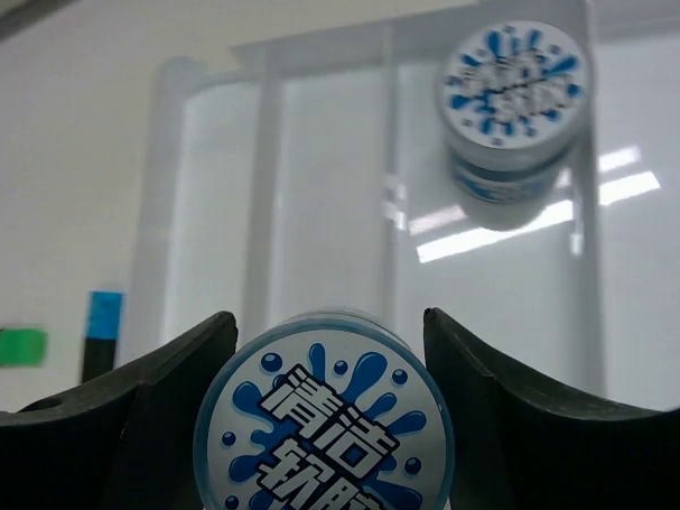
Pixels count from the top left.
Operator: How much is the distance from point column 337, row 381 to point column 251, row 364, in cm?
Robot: 1.7 centimetres
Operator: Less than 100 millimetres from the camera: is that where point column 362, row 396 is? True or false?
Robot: true
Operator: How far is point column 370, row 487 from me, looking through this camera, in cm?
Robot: 8.4 centimetres
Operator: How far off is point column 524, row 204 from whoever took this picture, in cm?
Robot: 24.0 centimetres
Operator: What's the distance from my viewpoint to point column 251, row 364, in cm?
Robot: 8.6 centimetres
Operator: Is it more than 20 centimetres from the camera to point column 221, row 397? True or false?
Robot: false
